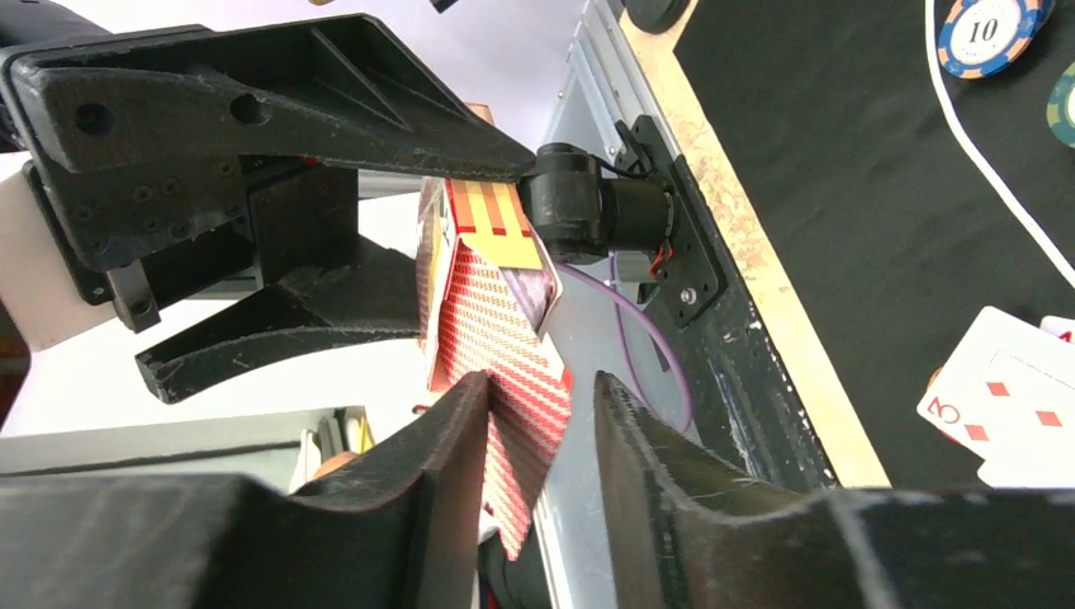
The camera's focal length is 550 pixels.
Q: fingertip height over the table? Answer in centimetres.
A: 24.0 cm
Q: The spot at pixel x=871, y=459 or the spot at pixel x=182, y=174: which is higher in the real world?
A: The spot at pixel x=182, y=174
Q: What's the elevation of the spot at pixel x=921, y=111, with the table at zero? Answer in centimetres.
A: 0.0 cm
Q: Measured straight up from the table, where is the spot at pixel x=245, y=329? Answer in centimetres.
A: 31.8 cm
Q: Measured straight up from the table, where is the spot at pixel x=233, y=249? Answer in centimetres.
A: 32.3 cm
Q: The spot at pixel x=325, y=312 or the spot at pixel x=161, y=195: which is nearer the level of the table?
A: The spot at pixel x=325, y=312
